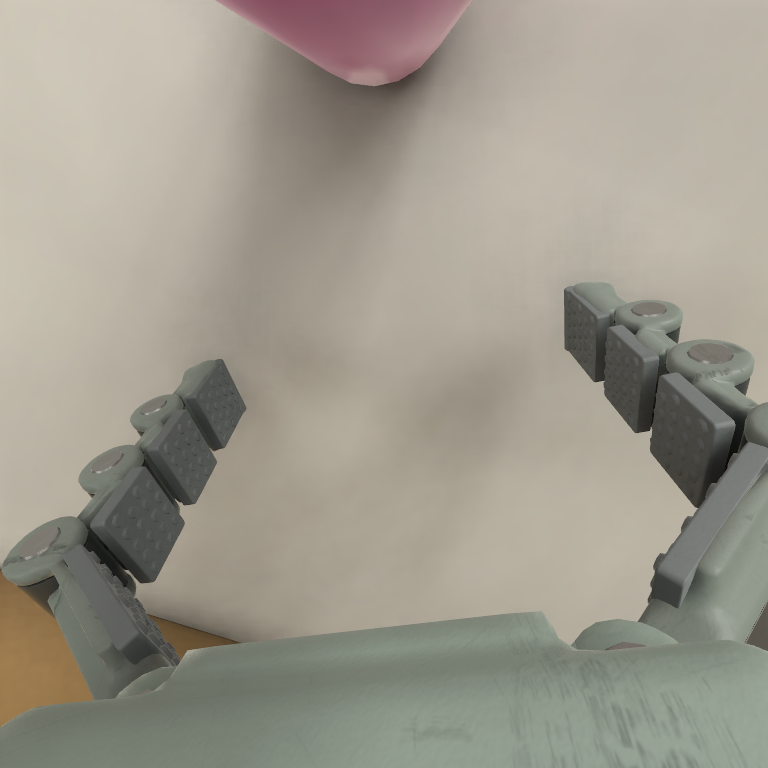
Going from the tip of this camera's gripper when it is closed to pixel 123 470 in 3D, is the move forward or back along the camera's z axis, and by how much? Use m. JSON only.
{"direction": "back", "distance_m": 0.044}

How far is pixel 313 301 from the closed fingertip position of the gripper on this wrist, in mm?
40

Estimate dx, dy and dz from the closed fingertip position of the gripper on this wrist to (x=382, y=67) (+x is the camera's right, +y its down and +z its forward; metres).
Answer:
(-0.003, -0.047, -0.071)

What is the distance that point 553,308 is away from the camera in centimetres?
16.6

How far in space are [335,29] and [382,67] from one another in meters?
0.047

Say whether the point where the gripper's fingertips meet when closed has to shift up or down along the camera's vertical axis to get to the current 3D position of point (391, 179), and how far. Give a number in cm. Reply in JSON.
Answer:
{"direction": "up", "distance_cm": 5.7}

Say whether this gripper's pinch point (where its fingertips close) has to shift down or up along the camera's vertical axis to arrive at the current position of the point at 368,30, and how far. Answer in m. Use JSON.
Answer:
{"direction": "up", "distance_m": 0.024}

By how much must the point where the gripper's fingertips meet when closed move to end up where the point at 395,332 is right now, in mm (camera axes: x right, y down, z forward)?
(2, -10, 23)

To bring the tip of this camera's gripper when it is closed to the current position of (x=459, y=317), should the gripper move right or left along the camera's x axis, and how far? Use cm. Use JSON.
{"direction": "right", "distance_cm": 2.7}

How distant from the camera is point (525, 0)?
118 millimetres

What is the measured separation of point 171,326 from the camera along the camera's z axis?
0.566 feet

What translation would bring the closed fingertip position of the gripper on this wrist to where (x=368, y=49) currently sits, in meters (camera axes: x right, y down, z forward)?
(-0.004, -0.031, -0.095)

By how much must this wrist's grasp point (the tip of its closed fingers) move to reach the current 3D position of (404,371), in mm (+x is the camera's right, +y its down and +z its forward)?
(6, 6, 33)

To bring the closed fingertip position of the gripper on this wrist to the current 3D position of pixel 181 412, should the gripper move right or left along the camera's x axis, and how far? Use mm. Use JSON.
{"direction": "left", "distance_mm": 61}

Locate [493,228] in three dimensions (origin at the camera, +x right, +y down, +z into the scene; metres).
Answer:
(0.038, -0.055, 0.150)

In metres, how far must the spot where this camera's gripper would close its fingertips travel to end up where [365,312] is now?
0.027

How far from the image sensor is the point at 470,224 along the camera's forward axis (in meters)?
0.150

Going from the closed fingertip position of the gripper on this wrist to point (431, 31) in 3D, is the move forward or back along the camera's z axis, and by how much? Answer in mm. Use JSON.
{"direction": "back", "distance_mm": 91}

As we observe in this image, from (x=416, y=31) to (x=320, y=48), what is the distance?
0.012 metres
